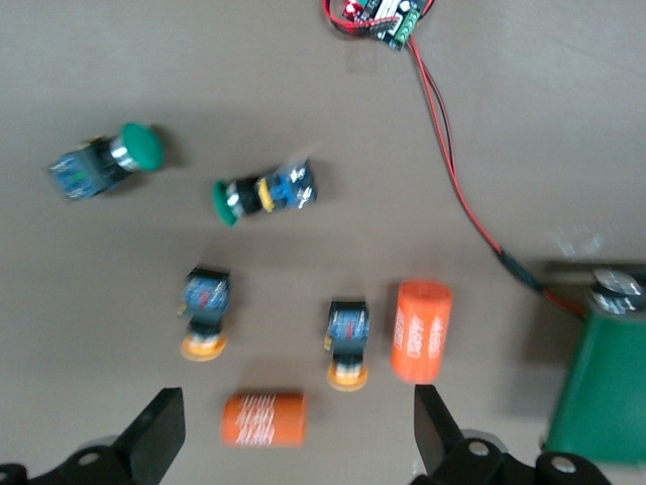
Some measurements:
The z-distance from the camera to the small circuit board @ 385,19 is 10.6 inches.
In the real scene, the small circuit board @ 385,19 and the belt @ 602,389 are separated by 13.1 inches, point to point.
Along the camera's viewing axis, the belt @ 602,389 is 12.5 inches out.
